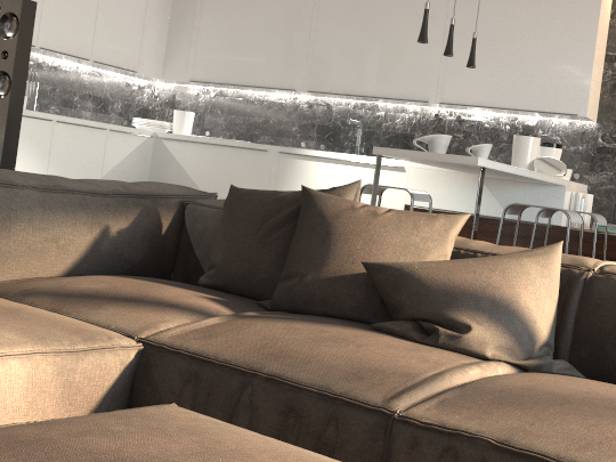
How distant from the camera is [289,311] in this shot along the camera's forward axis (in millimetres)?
2639

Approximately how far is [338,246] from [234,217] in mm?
462

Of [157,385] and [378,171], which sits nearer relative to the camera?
[157,385]

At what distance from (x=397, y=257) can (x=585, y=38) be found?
498cm

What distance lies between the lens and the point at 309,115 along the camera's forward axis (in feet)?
27.5

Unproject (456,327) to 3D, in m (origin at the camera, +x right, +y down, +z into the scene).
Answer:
(0.34, 0.22, 2.28)

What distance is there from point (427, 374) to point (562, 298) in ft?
1.95

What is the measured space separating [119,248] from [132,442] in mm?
1799

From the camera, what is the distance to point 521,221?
688cm

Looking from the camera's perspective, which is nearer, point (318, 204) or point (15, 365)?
point (15, 365)

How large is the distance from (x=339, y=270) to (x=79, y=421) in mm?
1227

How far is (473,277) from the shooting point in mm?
2399

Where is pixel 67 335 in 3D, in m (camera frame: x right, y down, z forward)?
(-0.50, 0.22, 2.12)

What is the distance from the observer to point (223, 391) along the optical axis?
2.08 meters

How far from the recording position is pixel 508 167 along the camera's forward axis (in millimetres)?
5467

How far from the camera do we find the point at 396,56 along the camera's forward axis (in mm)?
7696

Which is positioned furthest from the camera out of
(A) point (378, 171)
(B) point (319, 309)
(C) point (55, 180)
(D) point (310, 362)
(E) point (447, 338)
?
(A) point (378, 171)

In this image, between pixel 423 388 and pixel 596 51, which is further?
pixel 596 51

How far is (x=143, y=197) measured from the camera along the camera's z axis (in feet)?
10.5

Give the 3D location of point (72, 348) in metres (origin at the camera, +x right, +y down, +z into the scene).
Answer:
(-0.49, 0.24, 2.09)

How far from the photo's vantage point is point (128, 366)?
220cm

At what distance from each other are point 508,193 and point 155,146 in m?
3.00

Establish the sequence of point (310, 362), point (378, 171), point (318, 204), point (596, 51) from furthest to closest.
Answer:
point (596, 51)
point (378, 171)
point (318, 204)
point (310, 362)
